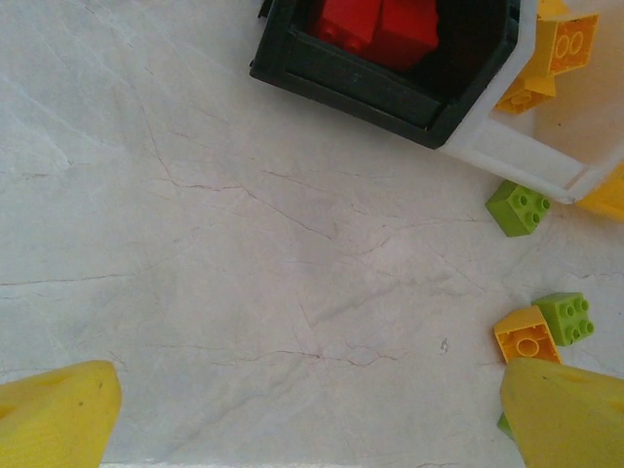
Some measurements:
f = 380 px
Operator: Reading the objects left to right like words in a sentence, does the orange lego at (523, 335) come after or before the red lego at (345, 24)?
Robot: after
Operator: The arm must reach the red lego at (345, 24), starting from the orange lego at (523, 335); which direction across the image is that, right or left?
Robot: left
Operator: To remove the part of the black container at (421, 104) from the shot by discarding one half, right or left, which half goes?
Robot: right
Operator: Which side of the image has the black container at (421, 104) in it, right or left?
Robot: right
